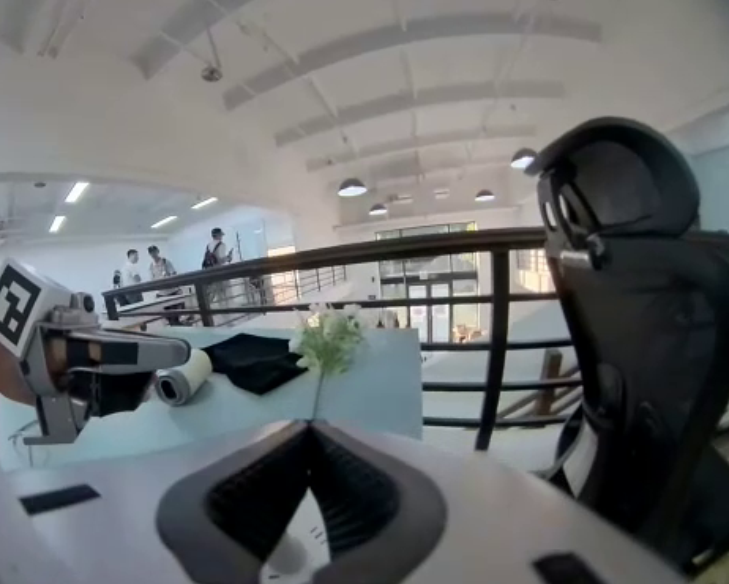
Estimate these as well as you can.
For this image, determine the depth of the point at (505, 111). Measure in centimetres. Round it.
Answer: 381 centimetres
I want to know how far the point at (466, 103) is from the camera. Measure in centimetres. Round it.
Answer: 371 centimetres
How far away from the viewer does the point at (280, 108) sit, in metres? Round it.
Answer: 3.30 metres
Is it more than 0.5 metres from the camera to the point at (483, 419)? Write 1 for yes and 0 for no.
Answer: 1
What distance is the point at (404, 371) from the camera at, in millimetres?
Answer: 447 millimetres
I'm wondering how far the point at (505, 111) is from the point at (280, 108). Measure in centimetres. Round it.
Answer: 420 centimetres
